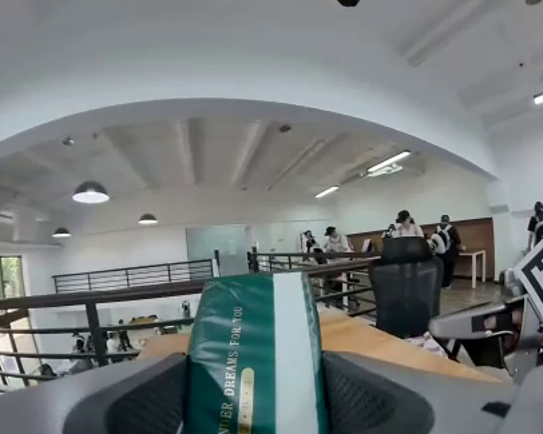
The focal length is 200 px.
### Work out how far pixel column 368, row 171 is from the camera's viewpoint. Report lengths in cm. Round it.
About 493 cm from the camera.

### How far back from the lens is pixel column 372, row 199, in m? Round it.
I'd say 6.05 m.

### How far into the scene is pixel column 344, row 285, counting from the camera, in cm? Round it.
302 cm from the camera.

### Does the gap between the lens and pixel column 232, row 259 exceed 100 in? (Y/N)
Y.

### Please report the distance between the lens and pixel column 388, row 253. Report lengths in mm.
The camera is 1245 mm from pixel column 388, row 253.

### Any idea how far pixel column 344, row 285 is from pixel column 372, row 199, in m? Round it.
Just about 3.96 m.

